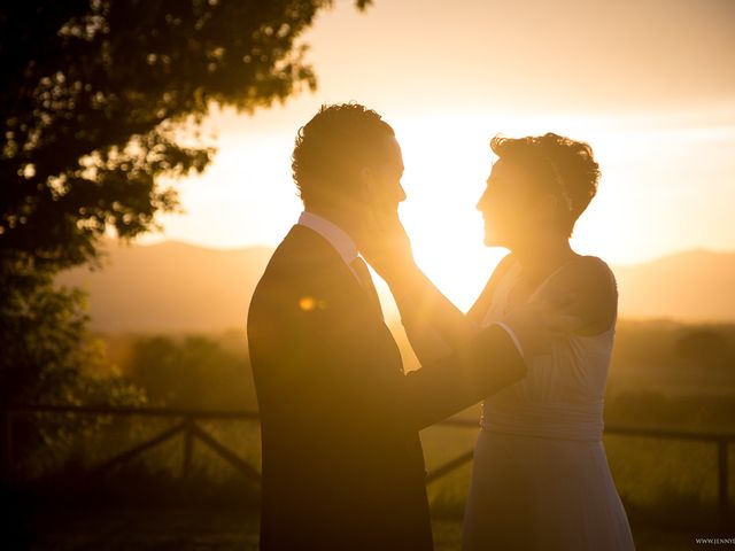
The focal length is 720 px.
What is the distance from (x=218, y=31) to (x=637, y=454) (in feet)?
33.2

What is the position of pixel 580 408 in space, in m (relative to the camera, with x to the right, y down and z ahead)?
(1.03, 0.64, 3.47)

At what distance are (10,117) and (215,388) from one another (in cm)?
1686

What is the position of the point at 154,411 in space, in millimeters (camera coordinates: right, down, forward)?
(-3112, 1988, 10523)

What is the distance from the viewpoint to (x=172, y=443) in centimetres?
1262

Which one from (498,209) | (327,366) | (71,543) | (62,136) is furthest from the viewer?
(62,136)

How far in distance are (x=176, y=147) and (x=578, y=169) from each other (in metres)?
10.8

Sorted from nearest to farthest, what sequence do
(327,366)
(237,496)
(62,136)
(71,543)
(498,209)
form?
1. (327,366)
2. (498,209)
3. (71,543)
4. (237,496)
5. (62,136)

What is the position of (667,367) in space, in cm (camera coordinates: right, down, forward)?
(2199, 677, 5275)

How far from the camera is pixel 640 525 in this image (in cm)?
984

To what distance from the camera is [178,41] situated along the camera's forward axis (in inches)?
492

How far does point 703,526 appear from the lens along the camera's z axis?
965 cm

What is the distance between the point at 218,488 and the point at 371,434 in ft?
30.4

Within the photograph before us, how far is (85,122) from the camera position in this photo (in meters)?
12.6

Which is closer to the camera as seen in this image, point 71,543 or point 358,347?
point 358,347

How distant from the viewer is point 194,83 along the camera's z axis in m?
13.1

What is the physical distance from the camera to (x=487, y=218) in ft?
12.1

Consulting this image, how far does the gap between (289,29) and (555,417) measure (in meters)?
11.4

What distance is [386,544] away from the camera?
2.22 metres

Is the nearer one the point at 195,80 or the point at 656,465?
the point at 656,465

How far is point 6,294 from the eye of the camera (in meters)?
13.1

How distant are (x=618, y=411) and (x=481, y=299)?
2551 centimetres

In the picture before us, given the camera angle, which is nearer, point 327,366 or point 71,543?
point 327,366
